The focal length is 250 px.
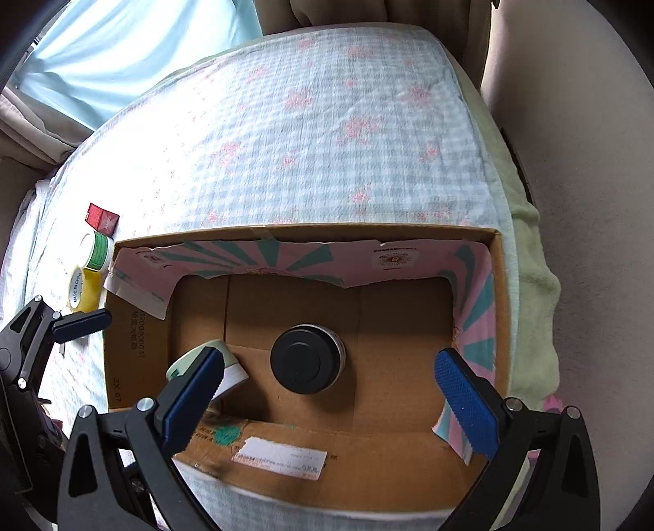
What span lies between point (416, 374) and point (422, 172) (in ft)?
0.65

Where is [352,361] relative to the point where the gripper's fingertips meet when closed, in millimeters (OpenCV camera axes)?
(21, 35, 81)

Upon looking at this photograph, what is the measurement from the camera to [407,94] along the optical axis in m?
0.26

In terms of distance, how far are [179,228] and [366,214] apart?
23.6 centimetres

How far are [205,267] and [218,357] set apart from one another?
0.469ft

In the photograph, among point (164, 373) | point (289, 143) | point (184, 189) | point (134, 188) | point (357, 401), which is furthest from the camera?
point (134, 188)

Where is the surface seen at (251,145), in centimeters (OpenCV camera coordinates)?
(-9.9, -17.5, 28.3)

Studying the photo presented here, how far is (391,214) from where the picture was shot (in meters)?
0.23

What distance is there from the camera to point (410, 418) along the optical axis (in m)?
0.19

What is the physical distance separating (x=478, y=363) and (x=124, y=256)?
306 millimetres

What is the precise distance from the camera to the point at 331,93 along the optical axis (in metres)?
0.28

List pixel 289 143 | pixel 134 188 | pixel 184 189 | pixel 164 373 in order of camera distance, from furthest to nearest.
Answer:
pixel 134 188 → pixel 184 189 → pixel 289 143 → pixel 164 373

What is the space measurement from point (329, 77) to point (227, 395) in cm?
43.9

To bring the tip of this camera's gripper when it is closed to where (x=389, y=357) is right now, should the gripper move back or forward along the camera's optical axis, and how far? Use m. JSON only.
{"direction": "forward", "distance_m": 0.074}

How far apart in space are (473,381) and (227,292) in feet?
0.77

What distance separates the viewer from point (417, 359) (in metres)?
0.20

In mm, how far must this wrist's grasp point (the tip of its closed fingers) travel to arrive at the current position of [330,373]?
53

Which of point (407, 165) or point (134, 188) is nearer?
point (407, 165)

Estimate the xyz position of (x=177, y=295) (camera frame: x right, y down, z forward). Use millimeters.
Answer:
(-177, 19, 258)

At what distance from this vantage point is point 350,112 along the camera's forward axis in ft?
0.87

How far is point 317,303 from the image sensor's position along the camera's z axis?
226 millimetres

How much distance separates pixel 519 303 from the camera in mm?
191

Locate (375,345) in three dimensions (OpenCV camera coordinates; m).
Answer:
(0.041, 0.057, 0.209)

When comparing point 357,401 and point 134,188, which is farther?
point 134,188

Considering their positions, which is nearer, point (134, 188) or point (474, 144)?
point (474, 144)

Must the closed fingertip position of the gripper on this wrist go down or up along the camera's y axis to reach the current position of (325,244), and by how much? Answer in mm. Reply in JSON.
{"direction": "up", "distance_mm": 56}

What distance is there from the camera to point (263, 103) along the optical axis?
0.30 metres
